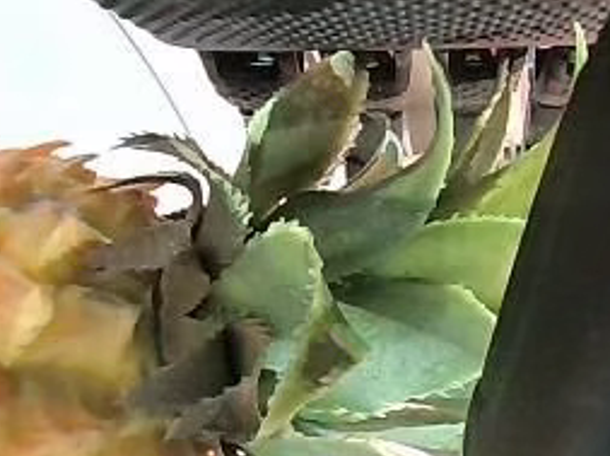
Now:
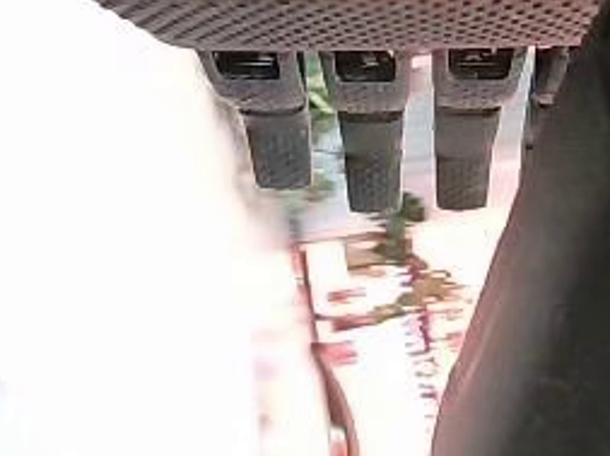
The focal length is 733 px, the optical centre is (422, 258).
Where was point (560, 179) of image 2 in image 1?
on the gripper
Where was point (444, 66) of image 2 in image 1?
on the gripper
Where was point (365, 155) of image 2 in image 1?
on the gripper
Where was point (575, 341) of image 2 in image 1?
on the gripper
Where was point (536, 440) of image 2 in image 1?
on the gripper
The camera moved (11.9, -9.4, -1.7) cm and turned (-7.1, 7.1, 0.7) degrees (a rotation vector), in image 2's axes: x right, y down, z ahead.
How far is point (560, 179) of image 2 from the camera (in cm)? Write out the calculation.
Same point in image 1: it moves with the camera, so can't triangulate
Estimated depth ≈ 6.3 cm
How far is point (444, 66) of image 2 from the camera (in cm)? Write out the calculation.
Same point in image 1: it moves with the camera, so can't triangulate
Estimated depth ≈ 12.2 cm
